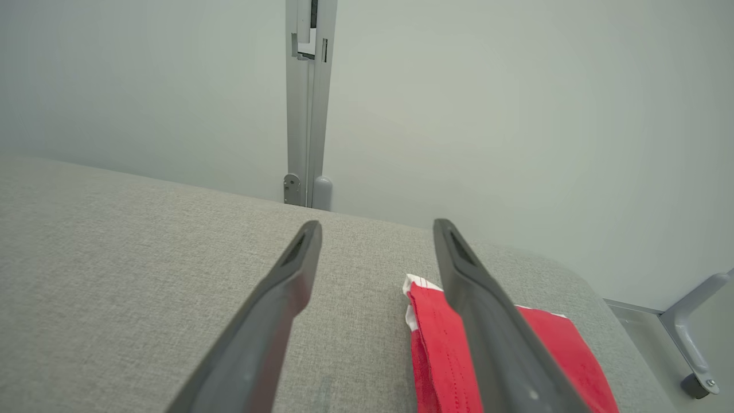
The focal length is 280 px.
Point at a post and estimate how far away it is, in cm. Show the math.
Position in the image: (306, 102)
Edge pixels: (286, 104), (328, 105)
Size in the image = sqrt((328 - 286)^2 + (105 - 104)^2) = 42 px
True size ≈ 7.7 cm
Distance = focal length * true size / size in the image = 280 * 7.7 / 42 = 51.3 cm
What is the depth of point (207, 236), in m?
0.268
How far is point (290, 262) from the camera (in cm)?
8.7
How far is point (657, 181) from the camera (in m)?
0.535
